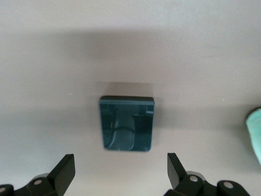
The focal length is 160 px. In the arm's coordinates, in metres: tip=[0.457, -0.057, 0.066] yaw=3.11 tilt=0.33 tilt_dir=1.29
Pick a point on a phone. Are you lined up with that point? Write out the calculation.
Phone: at (126, 122)
Where the gripper would land: (126, 123)
Offset right in the picture: about 0.000 m
Offset up in the picture: about 0.001 m
Picture right, in the arm's axes = (cos(yaw), sin(yaw)) = (cos(3.11), sin(3.11)) = (-1.000, 0.032)
Picture up, in the arm's axes = (-sin(yaw), cos(yaw)) = (-0.032, -1.000)
Move = offset right * picture right + offset up * picture up = 0.000 * (-1.000, 0.032) + 0.001 * (-0.032, -1.000) = (0.000, -0.001) m
Target = tip + move = (0.457, -0.057) + (0.000, -0.001) = (0.457, -0.058) m
Length of the move = sqrt(0.000^2 + (-0.001)^2) = 0.001 m
Lined up (within 0.02 m)? 0.001 < 0.02, so yes
